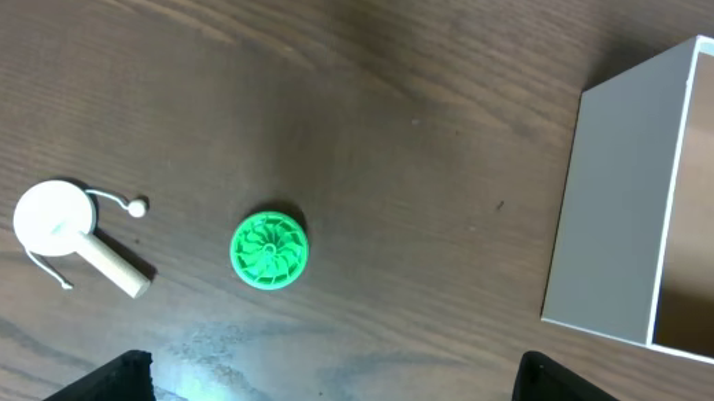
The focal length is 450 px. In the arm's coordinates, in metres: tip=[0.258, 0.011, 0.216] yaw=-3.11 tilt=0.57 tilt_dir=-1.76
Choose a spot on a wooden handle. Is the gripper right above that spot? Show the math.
Wooden handle: pixel (94, 250)
Where the gripper would land: (281, 294)
Gap right in the picture ≈ -0.125 m
Gap up in the picture ≈ 0.030 m
Picture right, in the arm's axes = (cos(yaw), sin(yaw)) = (cos(-3.11), sin(-3.11)) = (-1.000, -0.032)
Picture up, in the arm's axes = (-sin(yaw), cos(yaw)) = (0.032, -1.000)
Move = gap right × picture right + gap up × picture up = -0.125 × (-1.000, -0.032) + 0.030 × (0.032, -1.000) = (0.126, -0.026) m
Target = tip + move = (0.258, 0.011) + (0.126, -0.026) = (0.384, -0.015) m
Distance to move = √(0.126² + (-0.026)²) = 0.129 m
Lined up (within 0.02 m)? 0.129 ≥ 0.02, so no
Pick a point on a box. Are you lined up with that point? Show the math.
Box: pixel (655, 283)
Where the gripper would land: (281, 294)
Gap right in the picture ≈ 0.202 m
Gap up in the picture ≈ 0.013 m
Picture right, in the arm's axes = (cos(yaw), sin(yaw)) = (cos(-3.11), sin(-3.11)) = (-1.000, -0.032)
Picture up, in the arm's axes = (-sin(yaw), cos(yaw)) = (0.032, -1.000)
Move = gap right × picture right + gap up × picture up = 0.202 × (-1.000, -0.032) + 0.013 × (0.032, -1.000) = (-0.202, -0.019) m
Target = tip + move = (0.258, 0.011) + (-0.202, -0.019) = (0.056, -0.008) m
Distance to move = √((-0.202)² + (-0.019)²) = 0.203 m
Lined up (within 0.02 m)? 0.203 ≥ 0.02, so no
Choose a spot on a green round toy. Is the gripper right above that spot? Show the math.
Green round toy: pixel (271, 243)
Where the gripper would land: (281, 294)
Gap right in the picture ≈ -0.009 m
Gap up in the picture ≈ 0.035 m
Picture right, in the arm's axes = (cos(yaw), sin(yaw)) = (cos(-3.11), sin(-3.11)) = (-1.000, -0.032)
Picture up, in the arm's axes = (-sin(yaw), cos(yaw)) = (0.032, -1.000)
Move = gap right × picture right + gap up × picture up = -0.009 × (-1.000, -0.032) + 0.035 × (0.032, -1.000) = (0.010, -0.035) m
Target = tip + move = (0.258, 0.011) + (0.010, -0.035) = (0.268, -0.024) m
Distance to move = √(0.010² + (-0.035)²) = 0.036 m
Lined up (within 0.02 m)? 0.036 ≥ 0.02, so no
